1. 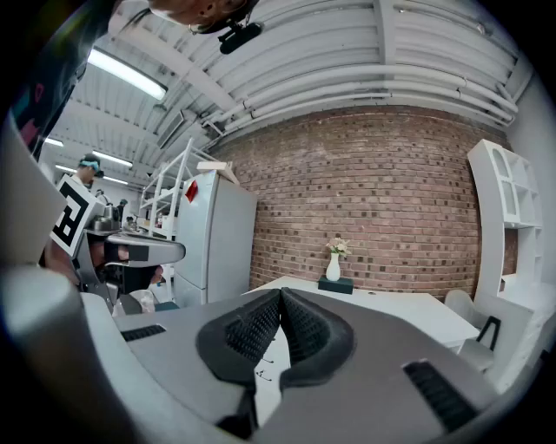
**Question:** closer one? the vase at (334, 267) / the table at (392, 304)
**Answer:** Looking at the vase at (334, 267) and the table at (392, 304), what sits nearer the lens is the table.

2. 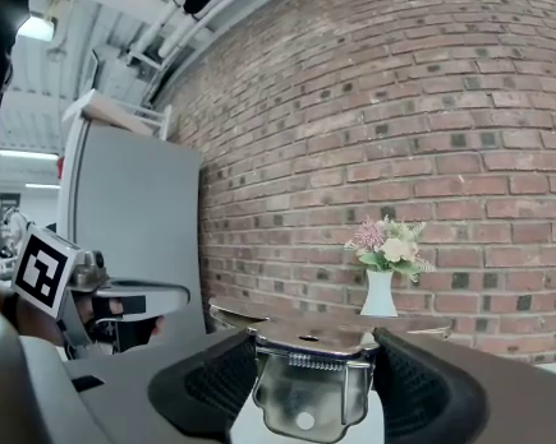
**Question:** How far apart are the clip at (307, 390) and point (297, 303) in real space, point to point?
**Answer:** The actual distance between the clip at (307, 390) and point (297, 303) is close to 0.603 m.

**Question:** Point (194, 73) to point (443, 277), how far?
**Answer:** Between point (194, 73) and point (443, 277), the distance is 1.986 m.

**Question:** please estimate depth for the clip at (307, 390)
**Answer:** From where the picture was taken, the clip at (307, 390) is about 0.072 m away.

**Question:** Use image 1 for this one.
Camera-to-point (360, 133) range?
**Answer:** Point (360, 133) appears at a camera distance of 1.055 m.

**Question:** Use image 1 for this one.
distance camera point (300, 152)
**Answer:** From the look of it, point (300, 152) is 1.327 m from the camera.

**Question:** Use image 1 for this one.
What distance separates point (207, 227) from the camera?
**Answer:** The camera sees point (207, 227) at a depth of 0.861 m.

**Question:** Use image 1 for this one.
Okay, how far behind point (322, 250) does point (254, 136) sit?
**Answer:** The depth gap between point (322, 250) and the farther point (254, 136) is 0.635 m.

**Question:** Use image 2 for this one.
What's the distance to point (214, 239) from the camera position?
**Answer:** Point (214, 239) appears at a camera distance of 0.952 m.

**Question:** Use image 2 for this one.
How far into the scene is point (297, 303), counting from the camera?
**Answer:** From the look of it, point (297, 303) is 0.636 m from the camera.

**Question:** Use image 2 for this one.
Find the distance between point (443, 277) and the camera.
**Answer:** Point (443, 277) is at a depth of 0.366 m.

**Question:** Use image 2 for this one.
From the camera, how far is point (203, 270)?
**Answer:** In camera coordinates, point (203, 270) has a depth of 1.010 m.

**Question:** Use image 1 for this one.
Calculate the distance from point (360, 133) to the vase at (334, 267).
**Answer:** The straight-line distance between point (360, 133) and the vase at (334, 267) is 1.315 m.

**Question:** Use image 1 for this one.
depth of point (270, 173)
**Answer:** Seen from the camera, point (270, 173) lies at a depth of 1.464 m.

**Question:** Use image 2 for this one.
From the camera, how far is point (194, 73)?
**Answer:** The z-distance from the camera to point (194, 73) is 1.339 m.

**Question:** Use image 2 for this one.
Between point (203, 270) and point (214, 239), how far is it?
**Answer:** The Euclidean distance from point (214, 239) to point (203, 270) measures 0.202 m.

